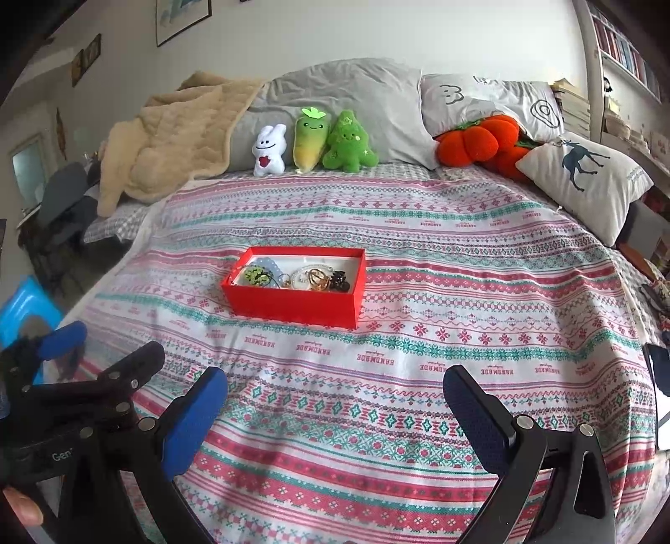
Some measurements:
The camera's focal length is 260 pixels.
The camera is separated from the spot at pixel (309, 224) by 48.7 cm.
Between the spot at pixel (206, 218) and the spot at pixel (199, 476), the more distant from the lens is the spot at pixel (206, 218).
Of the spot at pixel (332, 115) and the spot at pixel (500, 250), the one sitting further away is the spot at pixel (332, 115).
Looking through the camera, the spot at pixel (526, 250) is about 36.0 cm away.
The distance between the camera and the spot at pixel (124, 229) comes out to 75.7 cm.
